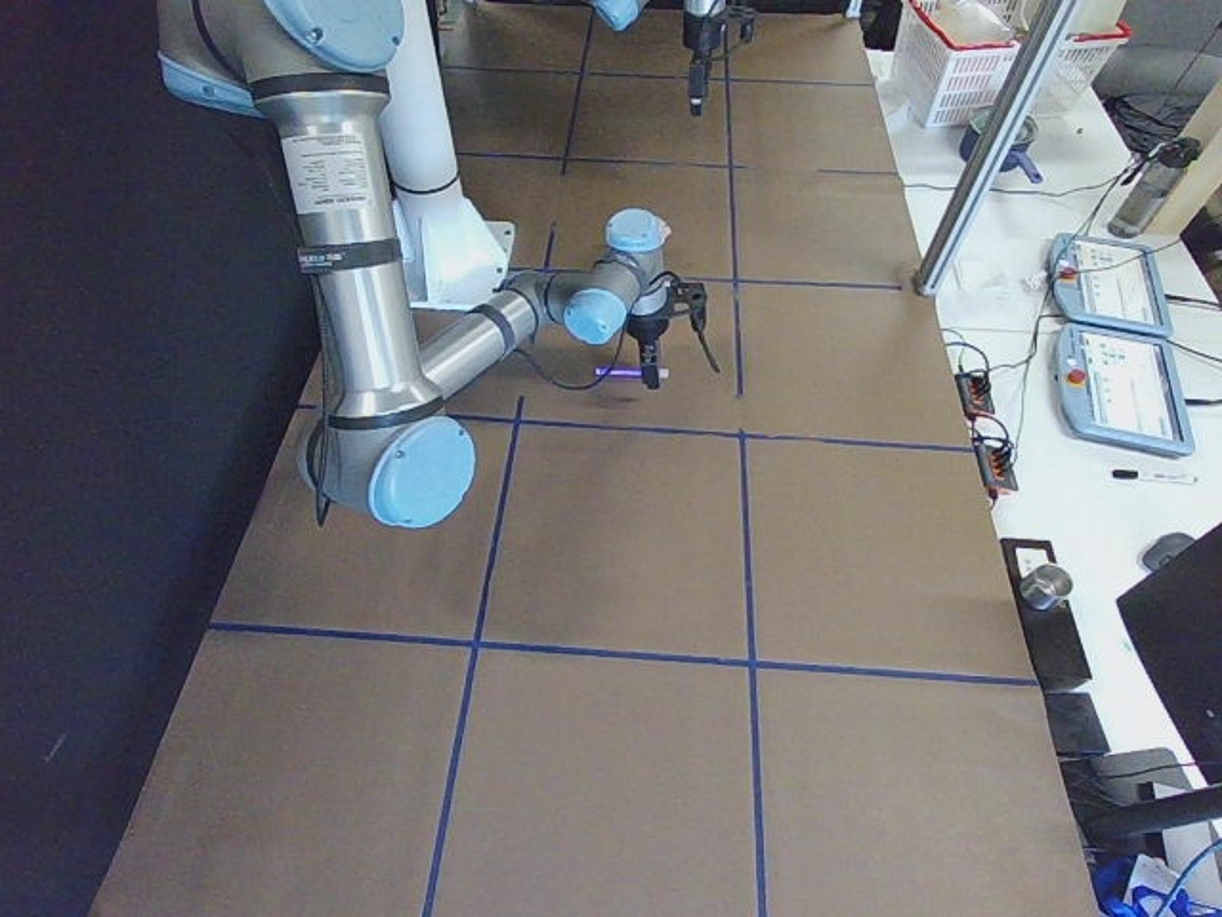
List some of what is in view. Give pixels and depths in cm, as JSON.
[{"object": "black box under cup", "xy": [1054, 639], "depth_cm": 106.6}, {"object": "aluminium frame post", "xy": [991, 62], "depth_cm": 179.5}, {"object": "grey computer mouse", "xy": [1167, 547], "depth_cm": 117.9}, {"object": "black monitor corner", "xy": [1175, 612], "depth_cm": 90.3}, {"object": "white plastic basket", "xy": [1087, 41], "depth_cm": 180.7}, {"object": "small steel cup", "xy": [1045, 585], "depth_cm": 108.5}]
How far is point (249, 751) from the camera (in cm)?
94.1
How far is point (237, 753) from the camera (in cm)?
93.7
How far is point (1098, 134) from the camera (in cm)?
196.3
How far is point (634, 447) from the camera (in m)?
1.222
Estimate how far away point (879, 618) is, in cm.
104.8
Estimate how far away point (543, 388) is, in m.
1.298
